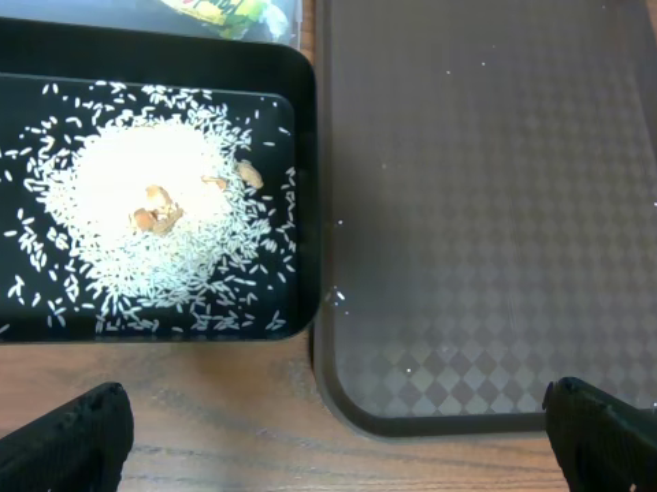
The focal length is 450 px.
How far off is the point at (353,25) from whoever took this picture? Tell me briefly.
Approximately 34.8 centimetres.
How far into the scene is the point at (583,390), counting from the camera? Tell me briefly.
The point at (583,390) sits about 8.0 centimetres away.
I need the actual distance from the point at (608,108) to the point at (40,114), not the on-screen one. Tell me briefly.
Somewhere around 43.1 centimetres.
